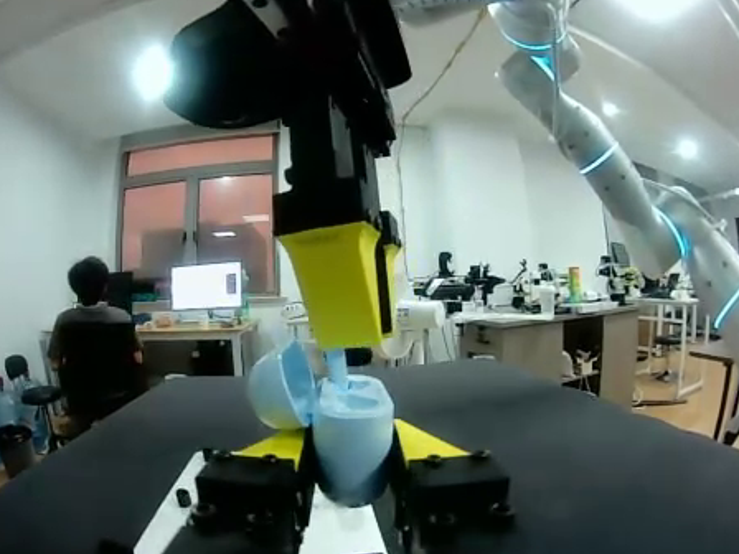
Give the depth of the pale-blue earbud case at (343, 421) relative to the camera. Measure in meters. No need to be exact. It's roughly 0.09 m from the lens.
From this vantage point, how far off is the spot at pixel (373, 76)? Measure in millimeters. Close to 120 mm.
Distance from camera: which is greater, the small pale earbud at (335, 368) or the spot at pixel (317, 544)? It would be the spot at pixel (317, 544).
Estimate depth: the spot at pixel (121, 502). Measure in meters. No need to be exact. Looks like 0.18 m.
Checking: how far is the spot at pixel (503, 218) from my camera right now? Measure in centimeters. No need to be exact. Depth: 285 cm.
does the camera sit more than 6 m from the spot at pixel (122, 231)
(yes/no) No.
